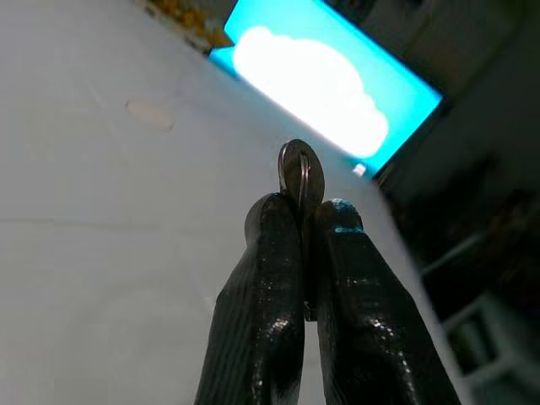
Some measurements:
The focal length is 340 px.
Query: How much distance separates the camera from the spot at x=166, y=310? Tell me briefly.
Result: 7 inches or so.
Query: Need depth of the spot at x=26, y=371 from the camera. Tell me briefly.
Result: About 5 inches from the camera.
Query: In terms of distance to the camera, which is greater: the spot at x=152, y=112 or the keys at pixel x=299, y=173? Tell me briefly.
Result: The spot at x=152, y=112 is deeper.
